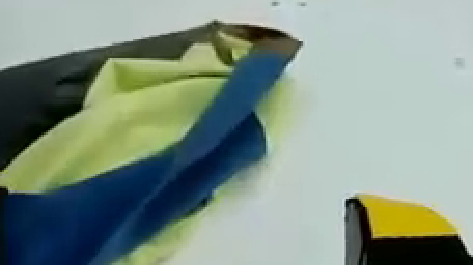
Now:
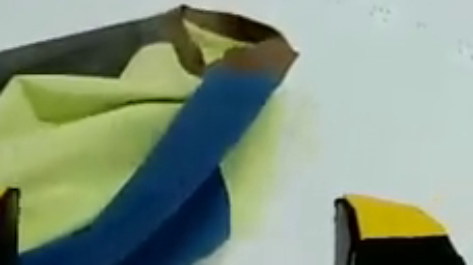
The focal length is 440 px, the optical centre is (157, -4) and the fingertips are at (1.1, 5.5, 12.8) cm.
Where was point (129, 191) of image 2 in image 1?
[177, 147]
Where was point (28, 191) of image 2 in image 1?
[106, 146]
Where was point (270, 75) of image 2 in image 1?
[281, 57]
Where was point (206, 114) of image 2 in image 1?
[236, 86]
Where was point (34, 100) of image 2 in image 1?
[119, 76]
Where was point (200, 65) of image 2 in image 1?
[230, 59]
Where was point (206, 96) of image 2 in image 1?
[237, 74]
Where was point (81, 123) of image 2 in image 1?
[148, 91]
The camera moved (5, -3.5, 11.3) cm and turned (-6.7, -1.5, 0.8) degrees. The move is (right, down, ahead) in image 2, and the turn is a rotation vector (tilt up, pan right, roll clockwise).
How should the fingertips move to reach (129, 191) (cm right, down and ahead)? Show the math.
Match in image 1: (177, 147)
Lens distortion: too large to triangulate
Estimated depth ≈ 17.3 cm
Right of the camera ≈ -1.2 cm
Down from the camera ≈ 8.3 cm
Offset = (right, down, depth) - fingertips = (-1.2, 8.3, 17.3) - (1.1, 5.5, 12.8) = (-2.3, 2.8, 4.5) cm
Between the fingers? no
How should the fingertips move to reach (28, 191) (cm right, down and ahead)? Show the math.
Match in image 1: (106, 146)
Lens distortion: too large to triangulate
Estimated depth ≈ 18.2 cm
Right of the camera ≈ -5.9 cm
Down from the camera ≈ 9.0 cm
Offset = (right, down, depth) - fingertips = (-5.9, 9.0, 18.2) - (1.1, 5.5, 12.8) = (-7.0, 3.5, 5.4) cm
Between the fingers? no
